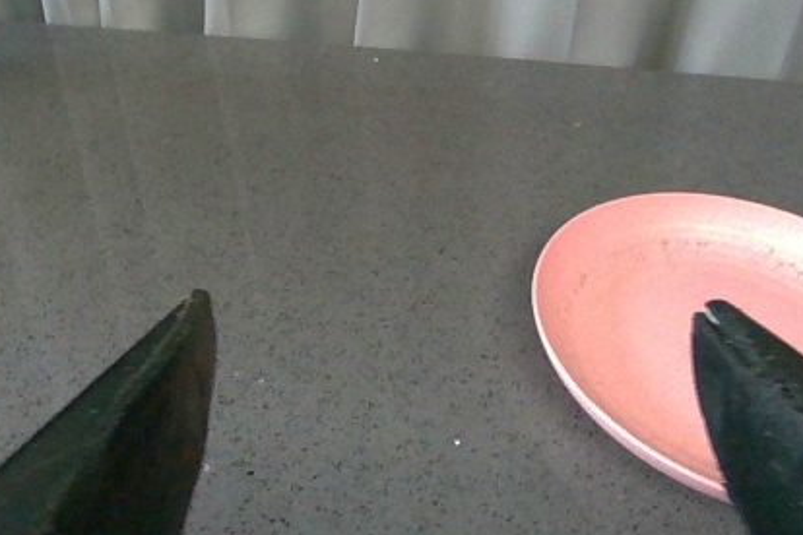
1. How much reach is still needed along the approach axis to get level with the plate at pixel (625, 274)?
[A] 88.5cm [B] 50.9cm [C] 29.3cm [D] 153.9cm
[C]
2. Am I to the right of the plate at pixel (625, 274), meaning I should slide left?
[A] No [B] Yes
[A]
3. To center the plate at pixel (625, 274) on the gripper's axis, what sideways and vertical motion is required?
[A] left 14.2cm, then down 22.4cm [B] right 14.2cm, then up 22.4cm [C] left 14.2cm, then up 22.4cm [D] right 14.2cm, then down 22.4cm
[D]
